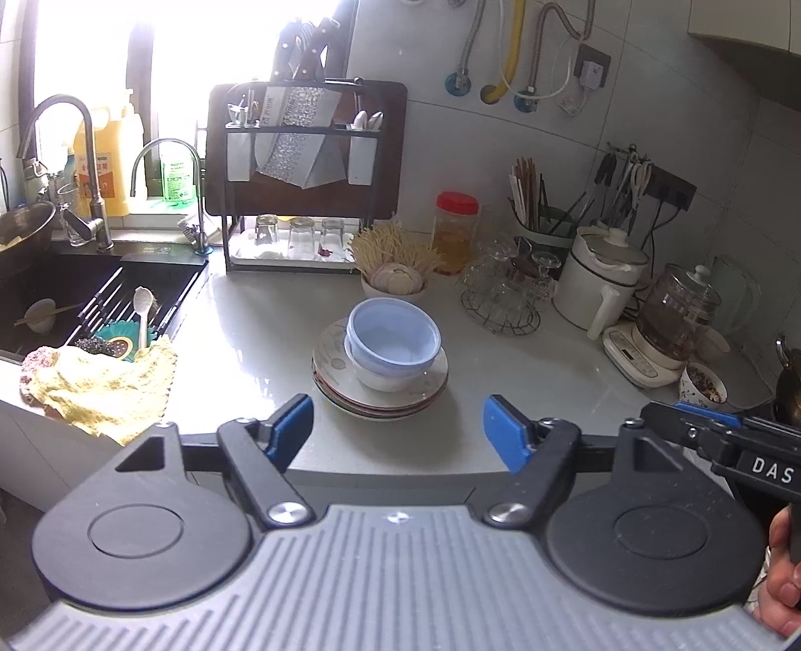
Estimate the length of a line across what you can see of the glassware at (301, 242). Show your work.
True span ≈ 9.0 cm
Edges: (301, 217), (301, 259)
Apparent span = 259 − 217 = 42 px
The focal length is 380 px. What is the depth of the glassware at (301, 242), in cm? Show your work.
Distance from the camera = focal length × true span / apparent span = 380 × 9.0 / 42 = 81.4 cm
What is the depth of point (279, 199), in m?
0.698
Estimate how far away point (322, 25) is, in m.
0.462
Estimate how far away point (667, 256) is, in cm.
97.0
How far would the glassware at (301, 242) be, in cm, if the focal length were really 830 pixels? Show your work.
Distance from the camera = focal length × true span / apparent span = 830 × 9.0 / 42 = 177.9 cm
